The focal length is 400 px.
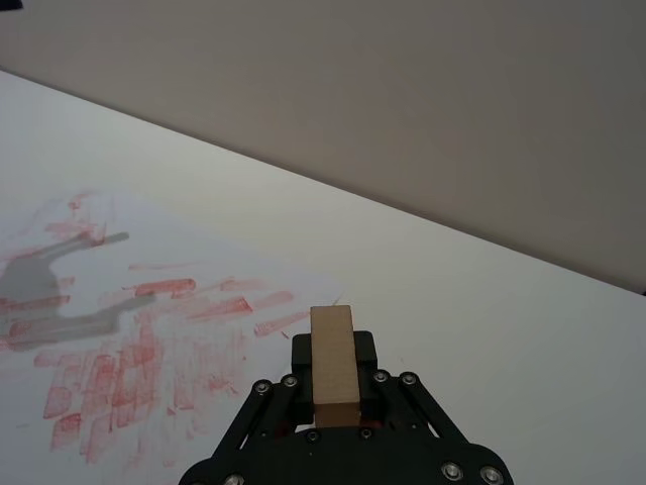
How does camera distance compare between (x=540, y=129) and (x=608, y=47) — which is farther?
(x=540, y=129)

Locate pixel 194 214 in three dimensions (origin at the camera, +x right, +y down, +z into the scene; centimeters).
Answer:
(-12.0, -2.6, 36.5)

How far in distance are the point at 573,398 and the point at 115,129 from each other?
1.826 ft

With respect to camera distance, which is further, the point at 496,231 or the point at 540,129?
the point at 496,231

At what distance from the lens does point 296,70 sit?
1.292 ft

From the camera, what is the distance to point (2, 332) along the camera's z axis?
0.819ft

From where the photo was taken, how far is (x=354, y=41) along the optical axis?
0.35 m

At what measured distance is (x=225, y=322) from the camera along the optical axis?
0.27 m

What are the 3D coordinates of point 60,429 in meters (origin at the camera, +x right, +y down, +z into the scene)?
(-0.137, 0.097, 0.203)

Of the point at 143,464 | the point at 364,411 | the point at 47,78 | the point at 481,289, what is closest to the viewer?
the point at 364,411

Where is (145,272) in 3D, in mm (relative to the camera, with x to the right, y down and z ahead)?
(-136, 23, 301)

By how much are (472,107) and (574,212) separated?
0.404 ft

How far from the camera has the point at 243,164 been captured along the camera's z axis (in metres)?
0.45

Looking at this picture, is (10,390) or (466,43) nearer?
(10,390)

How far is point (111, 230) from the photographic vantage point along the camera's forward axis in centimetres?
33.9

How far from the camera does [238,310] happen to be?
276 millimetres

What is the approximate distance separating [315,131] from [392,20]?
0.13 metres

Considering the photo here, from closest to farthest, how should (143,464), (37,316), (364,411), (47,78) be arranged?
(364,411)
(143,464)
(37,316)
(47,78)

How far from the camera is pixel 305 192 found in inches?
16.18

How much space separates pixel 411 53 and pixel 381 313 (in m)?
0.22

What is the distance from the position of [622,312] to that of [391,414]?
0.27 m

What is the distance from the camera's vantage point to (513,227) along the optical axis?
1.181 ft

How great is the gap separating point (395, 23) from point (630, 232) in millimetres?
259
